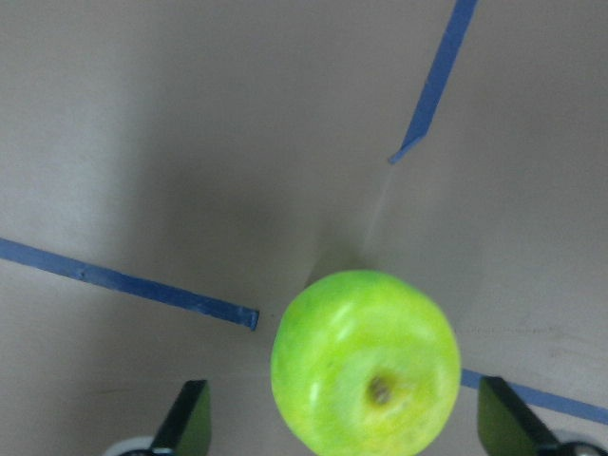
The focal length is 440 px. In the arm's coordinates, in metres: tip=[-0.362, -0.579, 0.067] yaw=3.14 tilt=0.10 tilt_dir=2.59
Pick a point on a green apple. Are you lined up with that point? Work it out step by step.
Green apple: pixel (366, 356)
Spot straight below the gripper: (335, 370)
Gap right in the picture ~ 0.013 m
Gap up in the picture ~ 0.005 m
Picture right, in the arm's axes = (cos(yaw), sin(yaw)) = (cos(3.14), sin(3.14)) = (-1.000, 0.002)
Picture up, in the arm's axes = (-sin(yaw), cos(yaw)) = (-0.002, -1.000)
Move = gap right * picture right + gap up * picture up = 0.013 * (-1.000, 0.002) + 0.005 * (-0.002, -1.000) = (-0.013, -0.005) m
Target = tip + move = (-0.362, -0.579) + (-0.013, -0.005) = (-0.375, -0.584) m
Length of the move = sqrt((-0.013)**2 + (-0.005)**2) = 0.014 m
Lined up (within 0.02 m)? 0.014 < 0.02, so yes
